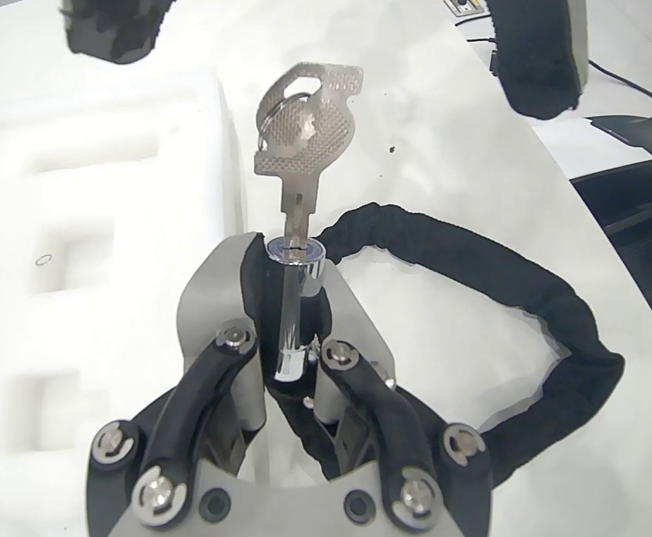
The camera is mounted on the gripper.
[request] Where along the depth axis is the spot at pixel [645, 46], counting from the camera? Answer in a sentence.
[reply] The camera sees the spot at pixel [645, 46] at a depth of 124.4 cm.
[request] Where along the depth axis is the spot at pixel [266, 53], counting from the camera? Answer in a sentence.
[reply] The camera sees the spot at pixel [266, 53] at a depth of 32.7 cm.
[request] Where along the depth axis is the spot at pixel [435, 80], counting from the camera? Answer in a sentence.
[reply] The camera sees the spot at pixel [435, 80] at a depth of 31.8 cm.
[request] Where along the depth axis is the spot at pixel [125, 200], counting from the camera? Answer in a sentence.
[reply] The camera sees the spot at pixel [125, 200] at a depth of 21.2 cm.
